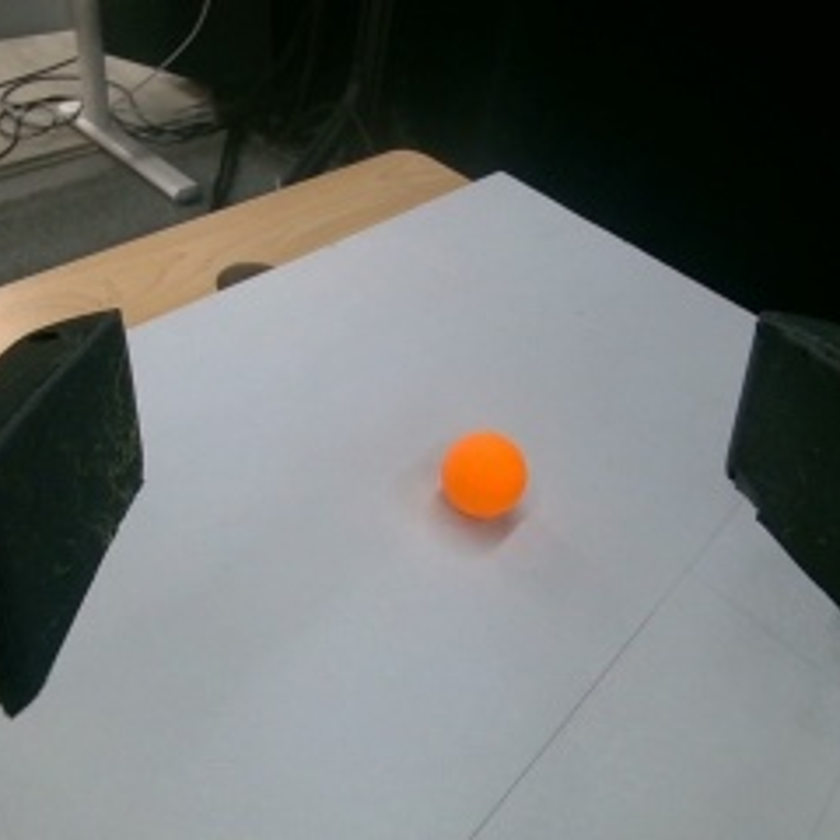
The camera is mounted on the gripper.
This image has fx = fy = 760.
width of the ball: 3.8 centimeters
